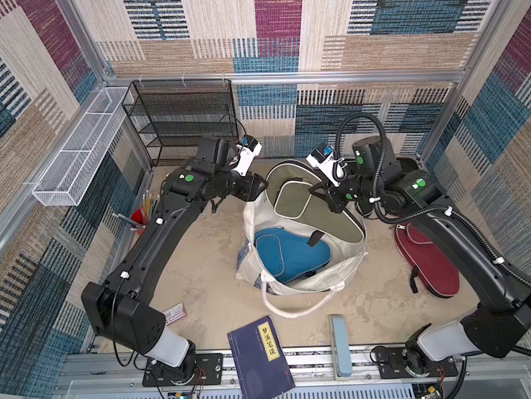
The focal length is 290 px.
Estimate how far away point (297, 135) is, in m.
1.179
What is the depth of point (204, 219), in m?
1.049
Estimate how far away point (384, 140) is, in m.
0.498
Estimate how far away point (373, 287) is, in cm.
88.2
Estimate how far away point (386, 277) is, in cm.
90.3
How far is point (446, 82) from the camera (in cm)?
100.3
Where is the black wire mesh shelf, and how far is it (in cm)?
(165, 109), 107.5 cm
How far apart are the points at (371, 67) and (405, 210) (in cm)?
65.5
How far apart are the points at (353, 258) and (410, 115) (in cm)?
69.9
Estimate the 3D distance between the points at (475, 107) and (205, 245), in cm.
100.9
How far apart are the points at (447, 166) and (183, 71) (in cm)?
102.6
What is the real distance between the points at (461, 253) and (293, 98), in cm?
77.3
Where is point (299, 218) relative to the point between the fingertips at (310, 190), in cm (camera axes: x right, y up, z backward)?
-2.2, -7.6, -6.7
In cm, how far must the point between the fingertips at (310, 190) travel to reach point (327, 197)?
10.7
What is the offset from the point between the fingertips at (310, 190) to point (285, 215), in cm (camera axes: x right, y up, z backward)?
-5.9, -6.8, -6.4
